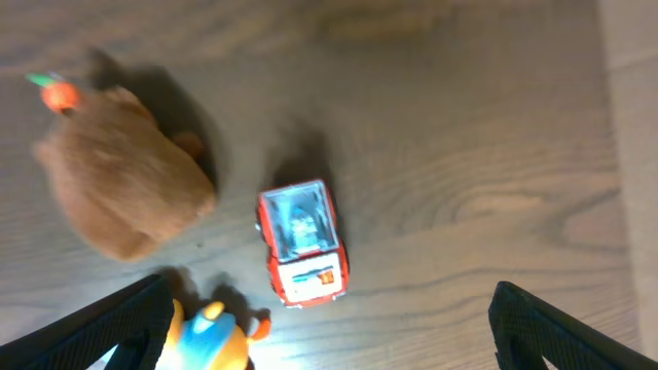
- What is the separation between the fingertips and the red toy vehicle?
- 4.8 inches
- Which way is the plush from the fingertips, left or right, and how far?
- Left 4.6 inches
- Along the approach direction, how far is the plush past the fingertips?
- 4.2 inches
